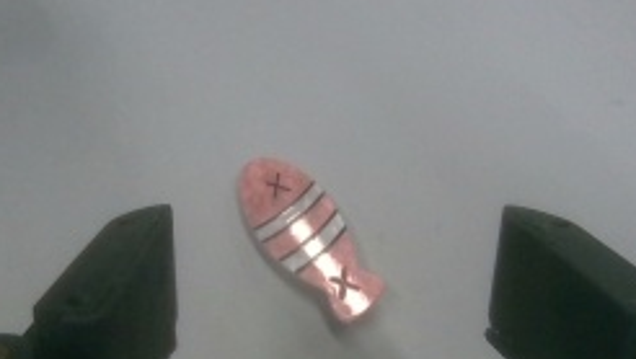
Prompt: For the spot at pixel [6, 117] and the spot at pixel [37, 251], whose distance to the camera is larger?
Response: spot at pixel [6, 117]

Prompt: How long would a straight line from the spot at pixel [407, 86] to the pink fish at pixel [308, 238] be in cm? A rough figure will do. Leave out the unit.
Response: 7

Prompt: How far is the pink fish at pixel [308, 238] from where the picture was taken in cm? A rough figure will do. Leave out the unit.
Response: 16

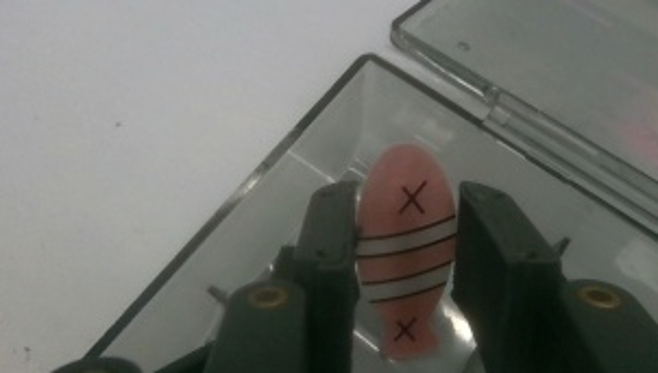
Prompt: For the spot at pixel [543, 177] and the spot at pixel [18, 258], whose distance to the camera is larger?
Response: spot at pixel [18, 258]

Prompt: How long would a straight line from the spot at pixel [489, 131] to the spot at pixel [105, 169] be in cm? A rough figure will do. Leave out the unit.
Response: 11

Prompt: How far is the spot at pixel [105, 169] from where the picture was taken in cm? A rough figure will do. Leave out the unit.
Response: 15

